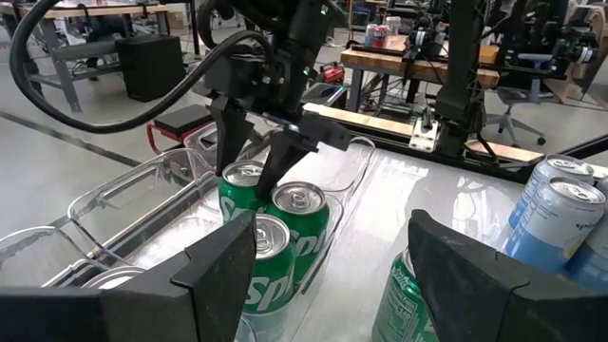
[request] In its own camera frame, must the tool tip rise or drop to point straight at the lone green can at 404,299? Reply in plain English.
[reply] In my own camera frame, to point at the lone green can at 404,299 I have to go down.
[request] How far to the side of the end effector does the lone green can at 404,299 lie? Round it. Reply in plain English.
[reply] Compared with the fingertips, the lone green can at 404,299 sits off to the side by 0.07 m to the right.
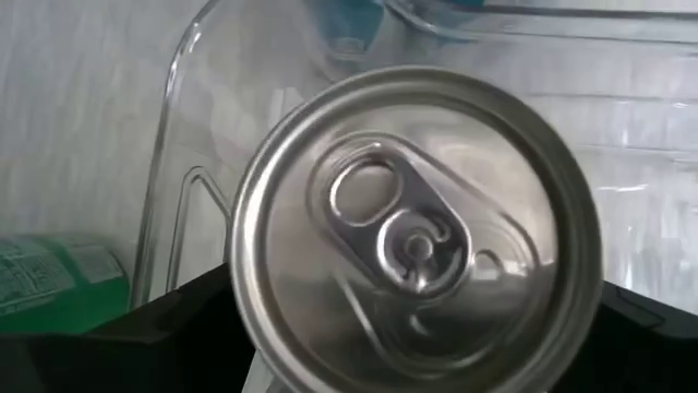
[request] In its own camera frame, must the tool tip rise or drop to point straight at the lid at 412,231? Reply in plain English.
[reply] In my own camera frame, to point at the lid at 412,231 I have to go up.
